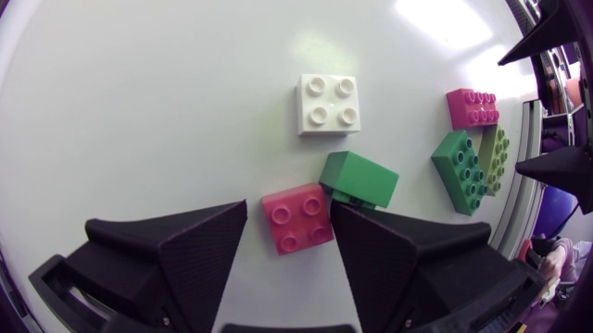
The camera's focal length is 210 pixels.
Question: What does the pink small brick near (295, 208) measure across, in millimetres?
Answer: About 31 mm.

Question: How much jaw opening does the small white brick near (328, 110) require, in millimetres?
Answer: My estimate is 32 mm.

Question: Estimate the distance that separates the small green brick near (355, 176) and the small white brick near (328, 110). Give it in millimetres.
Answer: Around 36 mm.

